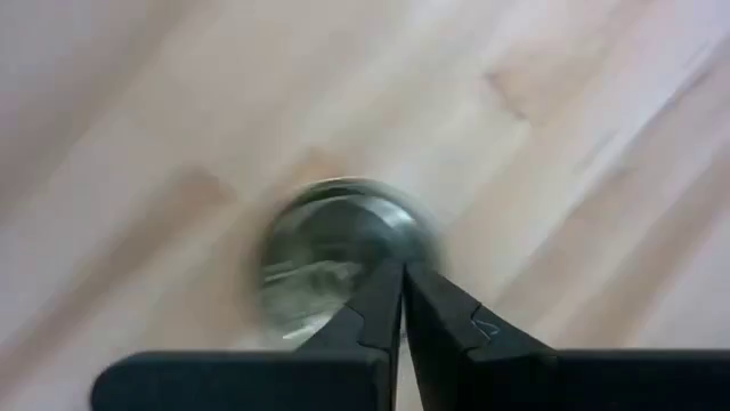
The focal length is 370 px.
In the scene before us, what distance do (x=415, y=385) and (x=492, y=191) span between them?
0.380ft

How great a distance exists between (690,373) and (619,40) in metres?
0.239

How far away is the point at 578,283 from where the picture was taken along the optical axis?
0.211 meters

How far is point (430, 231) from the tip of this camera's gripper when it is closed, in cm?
9.7

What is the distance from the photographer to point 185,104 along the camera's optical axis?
0.623 ft

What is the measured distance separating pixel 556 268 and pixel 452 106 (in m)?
0.109

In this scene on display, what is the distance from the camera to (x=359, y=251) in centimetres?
19.6

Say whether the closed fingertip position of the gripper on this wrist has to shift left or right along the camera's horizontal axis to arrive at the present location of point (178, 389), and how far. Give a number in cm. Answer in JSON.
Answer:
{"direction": "left", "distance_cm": 2.8}

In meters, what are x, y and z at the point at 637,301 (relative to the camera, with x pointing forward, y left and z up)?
(0.215, -0.158, -0.055)

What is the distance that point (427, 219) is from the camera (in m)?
0.203

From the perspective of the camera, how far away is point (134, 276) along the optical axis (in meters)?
0.189

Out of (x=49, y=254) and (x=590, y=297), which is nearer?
(x=49, y=254)

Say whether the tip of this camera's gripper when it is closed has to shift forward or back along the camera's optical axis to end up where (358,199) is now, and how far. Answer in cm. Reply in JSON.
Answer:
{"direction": "forward", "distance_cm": 8.9}

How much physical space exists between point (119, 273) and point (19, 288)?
0.156 ft

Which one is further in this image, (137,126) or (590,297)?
(590,297)

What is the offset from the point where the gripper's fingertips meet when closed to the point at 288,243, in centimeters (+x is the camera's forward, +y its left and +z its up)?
(8.6, 5.3, 0.1)

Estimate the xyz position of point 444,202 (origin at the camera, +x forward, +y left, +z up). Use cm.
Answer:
(20.3, -4.2, 0.3)

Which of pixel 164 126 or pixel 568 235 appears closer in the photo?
pixel 164 126

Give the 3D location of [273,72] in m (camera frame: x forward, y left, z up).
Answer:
(0.194, 0.050, 0.072)

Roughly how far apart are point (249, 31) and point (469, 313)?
0.185 meters

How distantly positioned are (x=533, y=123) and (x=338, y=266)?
0.441ft

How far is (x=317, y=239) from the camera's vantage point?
0.196 meters

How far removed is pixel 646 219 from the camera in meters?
0.214

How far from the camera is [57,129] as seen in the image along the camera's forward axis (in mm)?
184

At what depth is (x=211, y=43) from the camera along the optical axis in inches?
7.50
